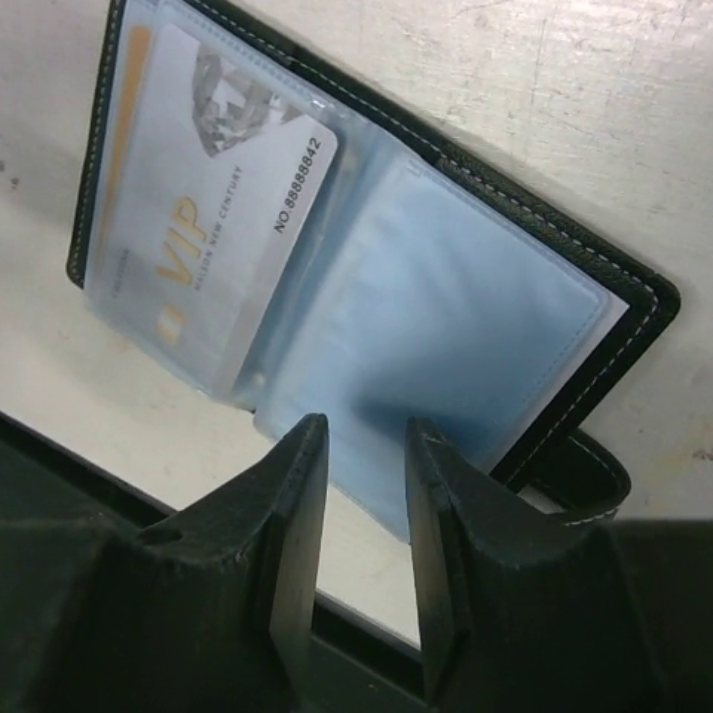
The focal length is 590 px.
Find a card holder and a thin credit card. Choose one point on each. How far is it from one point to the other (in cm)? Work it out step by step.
Card holder: pixel (366, 278), depth ≈ 13.8 cm
Thin credit card: pixel (226, 167), depth ≈ 14.3 cm
Difference in the image plane ≈ 4.5 cm
Depth difference = 14.3 − 13.8 = 0.5 cm
Distance = √(difference in the image plane² + depth difference²) = √(4.5² + 0.5²) = 4.5 cm
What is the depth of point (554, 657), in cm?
4.3
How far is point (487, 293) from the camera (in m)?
0.13
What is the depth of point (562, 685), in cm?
4.1
